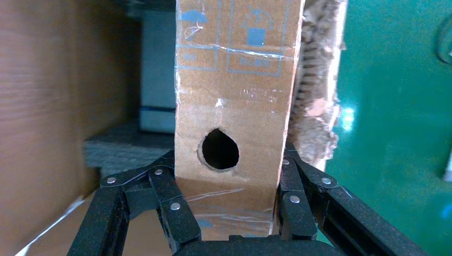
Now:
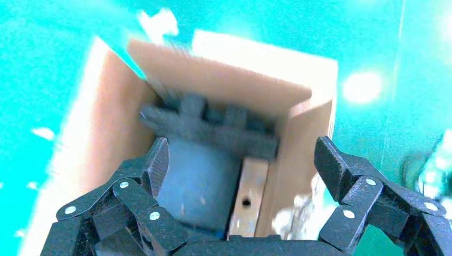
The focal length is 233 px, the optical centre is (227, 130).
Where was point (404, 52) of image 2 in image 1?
out of view
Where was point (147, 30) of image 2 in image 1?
out of view
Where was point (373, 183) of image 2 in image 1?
on the gripper
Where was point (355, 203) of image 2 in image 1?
on the gripper
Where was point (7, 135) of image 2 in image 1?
out of view
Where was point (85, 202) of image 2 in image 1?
on the gripper
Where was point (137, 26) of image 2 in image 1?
out of view
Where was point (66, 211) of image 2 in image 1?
on the gripper
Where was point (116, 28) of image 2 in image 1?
out of view
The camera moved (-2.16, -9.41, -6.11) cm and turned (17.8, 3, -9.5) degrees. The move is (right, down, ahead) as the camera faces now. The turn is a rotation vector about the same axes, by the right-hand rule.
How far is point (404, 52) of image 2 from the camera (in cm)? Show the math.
Match in image 1: out of view, so can't triangulate
Estimated depth ≈ 49.1 cm
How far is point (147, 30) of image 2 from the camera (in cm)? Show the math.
Match in image 1: out of view, so can't triangulate
Estimated depth ≈ 46.4 cm
